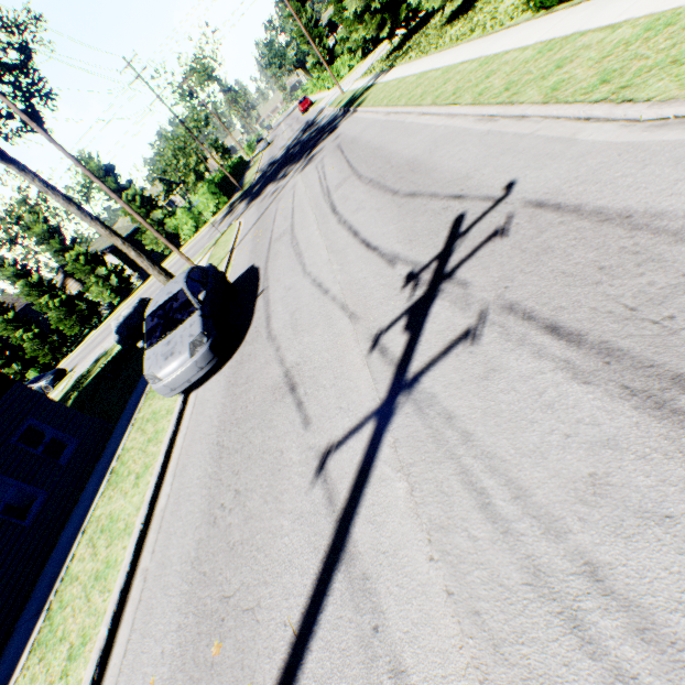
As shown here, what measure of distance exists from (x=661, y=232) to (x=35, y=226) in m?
43.6

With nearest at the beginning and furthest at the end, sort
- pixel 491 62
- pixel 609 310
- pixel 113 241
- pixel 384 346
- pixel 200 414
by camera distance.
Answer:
pixel 609 310 → pixel 384 346 → pixel 200 414 → pixel 491 62 → pixel 113 241

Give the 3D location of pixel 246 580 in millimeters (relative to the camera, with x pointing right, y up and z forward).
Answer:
(-1000, -2467, 3621)

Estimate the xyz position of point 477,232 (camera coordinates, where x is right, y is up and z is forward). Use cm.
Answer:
(190, 154, 499)

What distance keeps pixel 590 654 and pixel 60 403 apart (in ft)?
50.5

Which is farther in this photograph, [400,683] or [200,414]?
[200,414]

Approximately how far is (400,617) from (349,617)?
0.46 metres

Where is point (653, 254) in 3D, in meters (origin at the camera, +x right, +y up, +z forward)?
(2.69, 0.76, 3.08)

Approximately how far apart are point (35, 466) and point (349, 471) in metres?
11.9

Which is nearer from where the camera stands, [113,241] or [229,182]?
[113,241]

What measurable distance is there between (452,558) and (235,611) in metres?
2.34

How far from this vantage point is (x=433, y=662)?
225 centimetres

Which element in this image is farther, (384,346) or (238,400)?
(238,400)

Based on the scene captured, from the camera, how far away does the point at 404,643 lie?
7.89 ft

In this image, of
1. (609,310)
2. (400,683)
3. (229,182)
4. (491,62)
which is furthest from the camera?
(229,182)

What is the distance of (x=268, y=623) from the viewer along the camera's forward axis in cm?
315

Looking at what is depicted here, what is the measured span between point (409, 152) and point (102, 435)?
13974mm

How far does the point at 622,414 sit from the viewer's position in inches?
96.8

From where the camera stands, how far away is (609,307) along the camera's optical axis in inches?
119

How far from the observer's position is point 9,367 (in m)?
40.1

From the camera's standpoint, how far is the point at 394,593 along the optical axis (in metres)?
2.65

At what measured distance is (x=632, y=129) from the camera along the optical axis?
4.34 m

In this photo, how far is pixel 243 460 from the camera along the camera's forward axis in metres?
5.03
